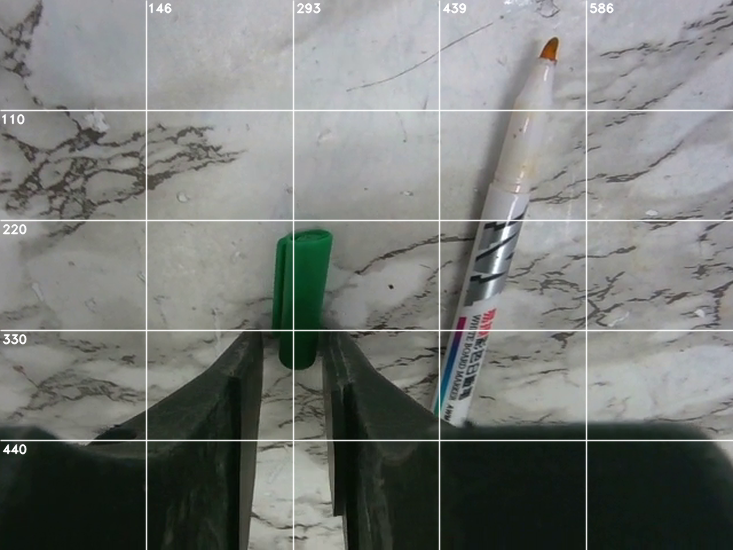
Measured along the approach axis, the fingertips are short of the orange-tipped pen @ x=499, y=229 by 0.2 in.
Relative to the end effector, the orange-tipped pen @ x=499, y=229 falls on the right.
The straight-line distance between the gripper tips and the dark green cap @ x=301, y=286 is 0.8 in.
